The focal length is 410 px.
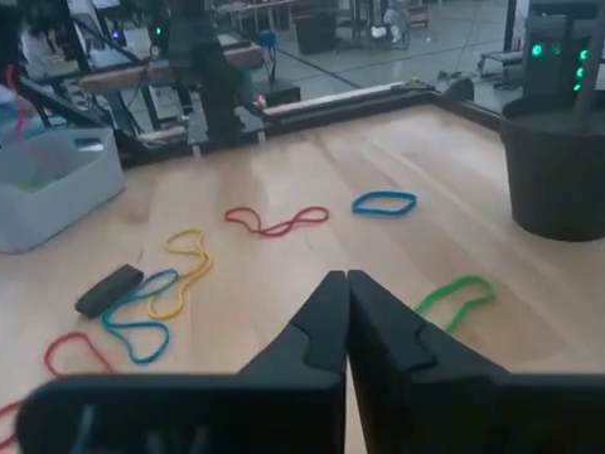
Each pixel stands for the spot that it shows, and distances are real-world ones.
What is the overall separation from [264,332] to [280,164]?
0.326 m

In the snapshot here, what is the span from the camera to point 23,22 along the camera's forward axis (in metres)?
0.447

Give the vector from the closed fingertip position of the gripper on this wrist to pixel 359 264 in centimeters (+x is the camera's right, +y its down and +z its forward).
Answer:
(3.7, 1.4, 24.4)

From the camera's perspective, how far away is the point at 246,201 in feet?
1.625

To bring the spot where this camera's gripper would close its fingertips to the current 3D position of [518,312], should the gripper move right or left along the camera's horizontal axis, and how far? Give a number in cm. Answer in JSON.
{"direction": "right", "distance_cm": 13.7}

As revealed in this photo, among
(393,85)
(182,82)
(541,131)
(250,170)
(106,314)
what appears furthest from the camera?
(393,85)

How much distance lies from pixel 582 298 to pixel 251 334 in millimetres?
236

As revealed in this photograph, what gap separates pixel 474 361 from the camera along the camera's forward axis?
61 millimetres

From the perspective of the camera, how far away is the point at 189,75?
60.1cm

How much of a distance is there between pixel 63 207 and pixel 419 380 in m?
0.528

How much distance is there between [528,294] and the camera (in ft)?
0.958

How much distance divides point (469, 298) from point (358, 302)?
0.243 metres

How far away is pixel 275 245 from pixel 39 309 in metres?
0.217

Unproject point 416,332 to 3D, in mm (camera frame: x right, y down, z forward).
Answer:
(20, 18, 70)

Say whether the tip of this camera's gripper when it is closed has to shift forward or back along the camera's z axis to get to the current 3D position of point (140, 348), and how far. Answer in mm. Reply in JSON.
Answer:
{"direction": "forward", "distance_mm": 195}

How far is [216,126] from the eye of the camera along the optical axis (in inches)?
25.77

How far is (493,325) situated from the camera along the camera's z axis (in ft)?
0.895

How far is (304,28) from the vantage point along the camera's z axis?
439.9 cm

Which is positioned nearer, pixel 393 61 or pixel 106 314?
pixel 106 314

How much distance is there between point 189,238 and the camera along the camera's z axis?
1.429 ft

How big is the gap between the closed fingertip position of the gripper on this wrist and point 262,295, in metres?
0.235

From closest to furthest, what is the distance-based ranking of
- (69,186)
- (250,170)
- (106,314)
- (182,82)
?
1. (106,314)
2. (69,186)
3. (250,170)
4. (182,82)

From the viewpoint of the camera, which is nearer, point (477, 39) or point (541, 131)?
point (541, 131)

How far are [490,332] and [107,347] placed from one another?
276mm

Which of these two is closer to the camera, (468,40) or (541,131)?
(541,131)

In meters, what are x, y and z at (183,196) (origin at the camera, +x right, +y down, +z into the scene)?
(-0.154, -0.040, 0.533)

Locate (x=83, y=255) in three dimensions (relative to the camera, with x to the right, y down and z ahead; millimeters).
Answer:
(-232, 30, 436)
